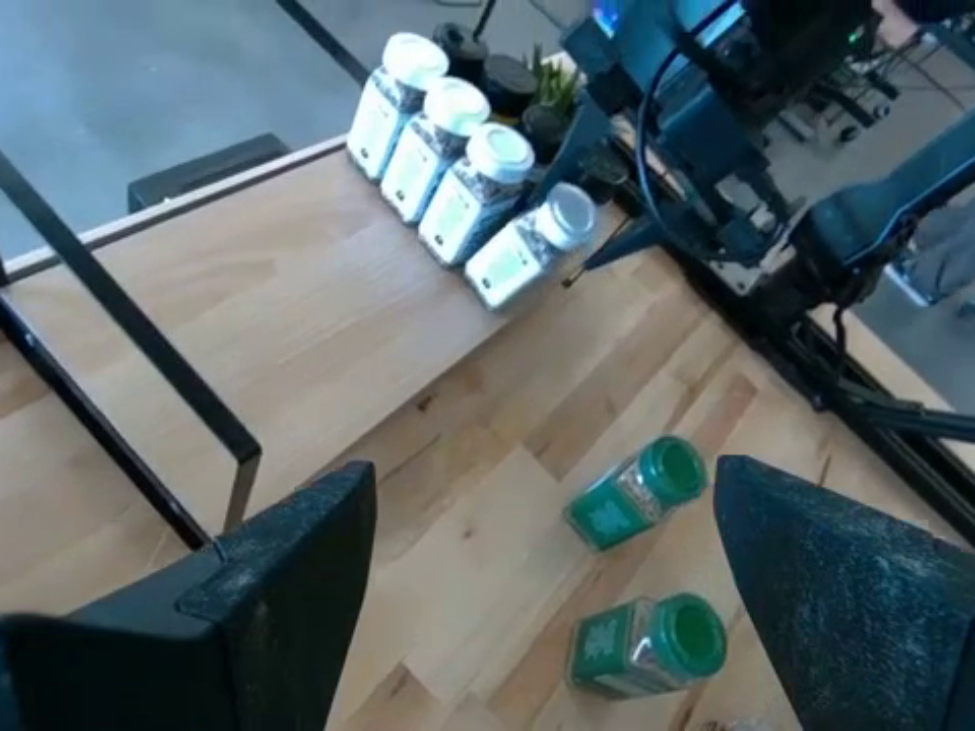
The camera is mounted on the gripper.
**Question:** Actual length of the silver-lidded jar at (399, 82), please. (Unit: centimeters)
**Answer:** 10.8 centimeters.

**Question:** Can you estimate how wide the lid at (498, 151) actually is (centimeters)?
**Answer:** 4.4 centimeters.

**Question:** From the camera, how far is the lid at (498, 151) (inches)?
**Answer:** 17.2 inches.

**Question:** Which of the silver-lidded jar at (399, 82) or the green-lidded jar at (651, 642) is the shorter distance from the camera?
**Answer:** The green-lidded jar.

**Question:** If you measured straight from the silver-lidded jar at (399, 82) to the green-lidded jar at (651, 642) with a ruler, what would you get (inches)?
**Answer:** 15.4 inches.

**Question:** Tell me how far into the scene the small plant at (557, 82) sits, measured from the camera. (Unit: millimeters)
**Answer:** 606 millimeters.

